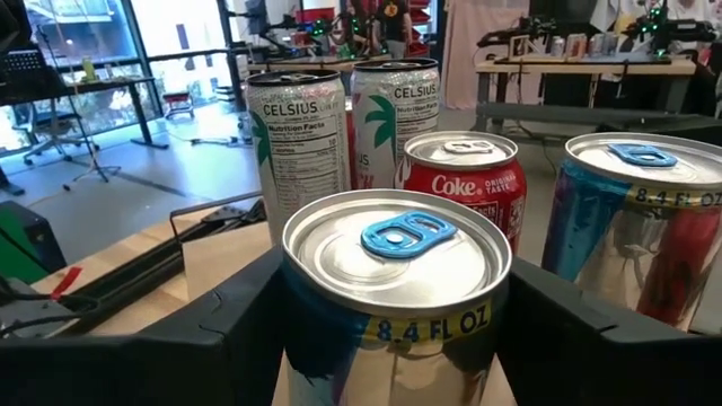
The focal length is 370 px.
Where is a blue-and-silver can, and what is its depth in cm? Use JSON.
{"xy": [397, 265], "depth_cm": 8.0}
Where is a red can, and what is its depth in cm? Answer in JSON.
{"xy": [459, 167], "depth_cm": 16.2}
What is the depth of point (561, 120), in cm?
245.8
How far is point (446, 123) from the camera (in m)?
4.17
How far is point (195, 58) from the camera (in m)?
4.34
